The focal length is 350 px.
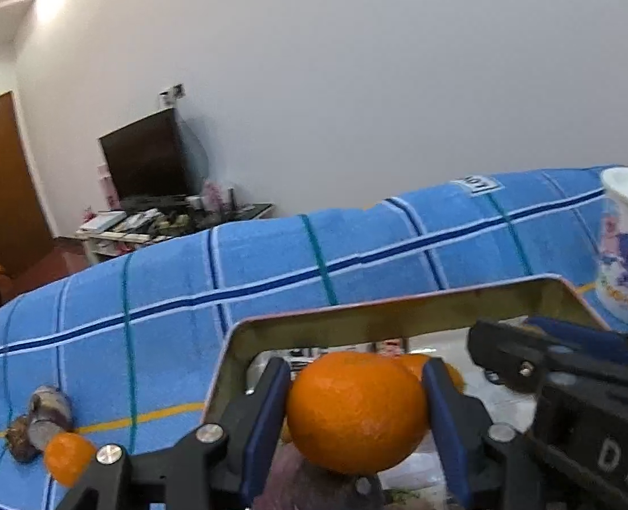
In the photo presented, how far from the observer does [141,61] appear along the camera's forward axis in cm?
155.4

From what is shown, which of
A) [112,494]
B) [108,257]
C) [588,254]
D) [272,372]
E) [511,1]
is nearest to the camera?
[112,494]

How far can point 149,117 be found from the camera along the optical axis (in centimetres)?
151.0

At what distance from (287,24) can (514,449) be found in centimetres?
141.7

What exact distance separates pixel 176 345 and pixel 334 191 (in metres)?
1.216

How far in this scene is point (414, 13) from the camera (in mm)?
900

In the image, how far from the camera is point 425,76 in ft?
3.266

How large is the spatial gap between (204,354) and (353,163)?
1.160 meters

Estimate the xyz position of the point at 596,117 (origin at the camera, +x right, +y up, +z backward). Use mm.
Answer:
(852, 455, -753)

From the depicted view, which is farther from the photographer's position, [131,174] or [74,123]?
[74,123]

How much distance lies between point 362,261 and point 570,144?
3.404 feet

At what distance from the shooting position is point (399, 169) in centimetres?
120.8

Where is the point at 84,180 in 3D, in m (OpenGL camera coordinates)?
(-1.979, 0.661, -2.467)

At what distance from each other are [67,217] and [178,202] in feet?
8.047

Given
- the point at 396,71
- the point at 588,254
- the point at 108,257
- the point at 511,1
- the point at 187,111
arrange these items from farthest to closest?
1. the point at 108,257
2. the point at 187,111
3. the point at 396,71
4. the point at 511,1
5. the point at 588,254

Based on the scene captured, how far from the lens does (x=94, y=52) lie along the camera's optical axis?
170.9 cm

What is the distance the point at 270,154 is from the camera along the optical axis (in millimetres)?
1450

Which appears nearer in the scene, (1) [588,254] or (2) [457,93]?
(1) [588,254]

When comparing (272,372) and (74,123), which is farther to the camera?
(74,123)

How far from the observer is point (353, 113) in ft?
3.905

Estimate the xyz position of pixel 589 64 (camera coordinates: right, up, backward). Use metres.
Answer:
(0.799, 0.606, -0.684)

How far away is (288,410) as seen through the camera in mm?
100

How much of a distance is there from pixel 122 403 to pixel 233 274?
127 millimetres
